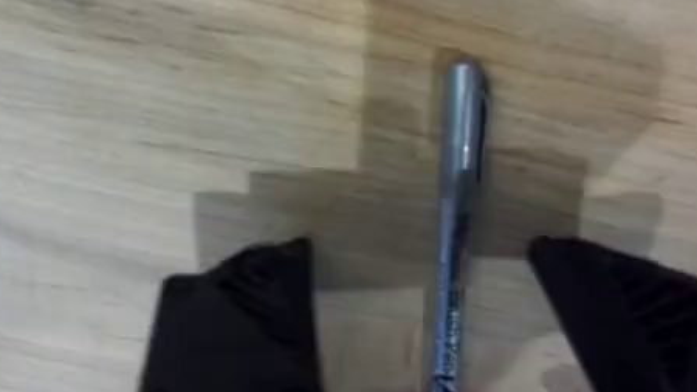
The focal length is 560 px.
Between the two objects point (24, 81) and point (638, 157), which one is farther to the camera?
point (638, 157)

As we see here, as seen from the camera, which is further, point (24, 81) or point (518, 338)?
point (518, 338)

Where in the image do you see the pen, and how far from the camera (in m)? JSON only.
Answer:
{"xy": [454, 220], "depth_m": 0.200}

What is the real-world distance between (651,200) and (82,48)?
0.201 m

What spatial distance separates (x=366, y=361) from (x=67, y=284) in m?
0.120

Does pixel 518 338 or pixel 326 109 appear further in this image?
pixel 518 338

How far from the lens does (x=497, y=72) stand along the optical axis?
0.190 meters

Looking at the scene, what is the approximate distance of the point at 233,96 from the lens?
18.3 centimetres

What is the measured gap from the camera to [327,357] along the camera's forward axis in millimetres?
224

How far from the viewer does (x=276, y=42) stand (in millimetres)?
178

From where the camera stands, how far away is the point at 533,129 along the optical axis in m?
0.198

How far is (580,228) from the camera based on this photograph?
0.215 meters

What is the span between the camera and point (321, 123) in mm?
189

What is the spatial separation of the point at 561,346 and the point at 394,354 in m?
0.067

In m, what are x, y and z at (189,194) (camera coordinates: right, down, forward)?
(-0.056, -0.001, 0.193)

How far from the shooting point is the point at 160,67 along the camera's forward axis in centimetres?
17.7

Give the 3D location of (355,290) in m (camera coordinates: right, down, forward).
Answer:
(0.002, 0.036, 0.215)
